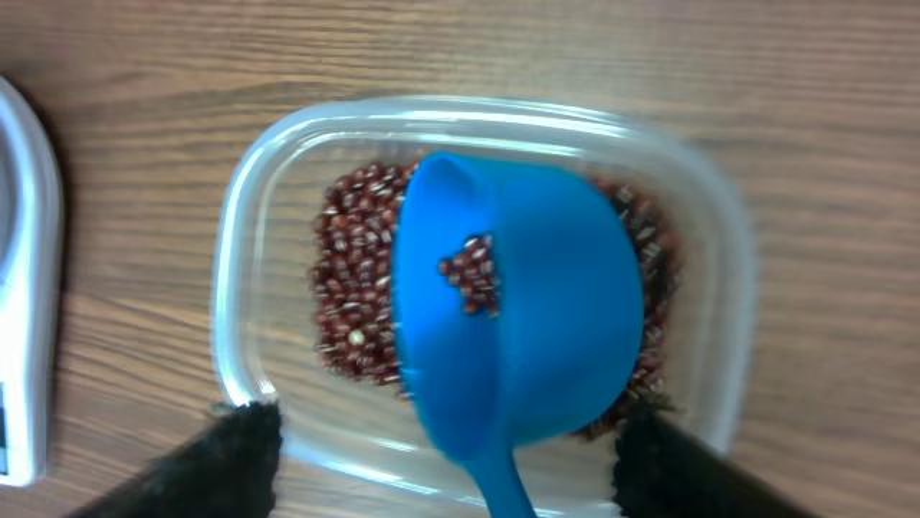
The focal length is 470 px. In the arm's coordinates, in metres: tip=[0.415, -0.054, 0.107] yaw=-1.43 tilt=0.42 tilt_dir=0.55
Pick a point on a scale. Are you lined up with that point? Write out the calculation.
Scale: pixel (30, 180)
Going straight down, the gripper lands at: (502, 324)
Error right in the image ≈ -0.230 m
Error up in the image ≈ 0.066 m
Image right, in the arm's axes = (cos(yaw), sin(yaw)) = (cos(-1.43), sin(-1.43)) = (0.140, -0.990)
Image up, in the arm's axes = (-sin(yaw), cos(yaw)) = (0.990, 0.140)
Move = error right × image right + error up × image up = -0.230 × (0.140, -0.990) + 0.066 × (0.990, 0.140) = (0.033, 0.237) m
New position = tip + move = (0.415, -0.054) + (0.033, 0.237) = (0.448, 0.183) m
Length of the move = √(0.033² + 0.237²) = 0.239 m
Lined up (within 0.02 m)? 0.239 ≥ 0.02, so no
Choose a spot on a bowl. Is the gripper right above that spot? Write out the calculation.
Bowl: pixel (352, 429)
Going straight down, the gripper lands at: (502, 324)
Error right in the image ≈ -0.070 m
Error up in the image ≈ -0.054 m
Image right, in the arm's axes = (cos(yaw), sin(yaw)) = (cos(-1.43), sin(-1.43)) = (0.140, -0.990)
Image up, in the arm's axes = (-sin(yaw), cos(yaw)) = (0.990, 0.140)
Move = error right × image right + error up × image up = -0.070 × (0.140, -0.990) + (-0.054) × (0.990, 0.140) = (-0.063, 0.062) m
New position = tip + move = (0.415, -0.054) + (-0.063, 0.062) = (0.352, 0.008) m
Length of the move = √((-0.063)² + 0.062²) = 0.088 m
Lined up (within 0.02 m)? 0.088 ≥ 0.02, so no
